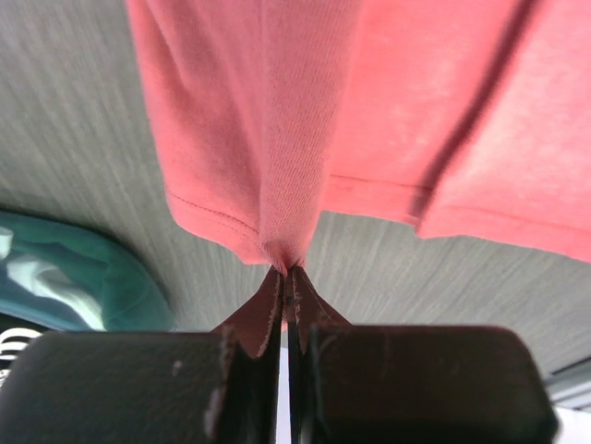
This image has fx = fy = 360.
Along the camera's viewing axis, the point at (364, 236) is 216 mm out.
Going straight from the point at (364, 236) to the point at (567, 314) covers 163 mm.
Of the point at (567, 314) and the point at (522, 43), nearest the camera position is the point at (522, 43).
Judging by eye, the point at (319, 44) is 91 mm from the camera.
The z-distance from the camera to the point at (367, 280) is 254 mm.
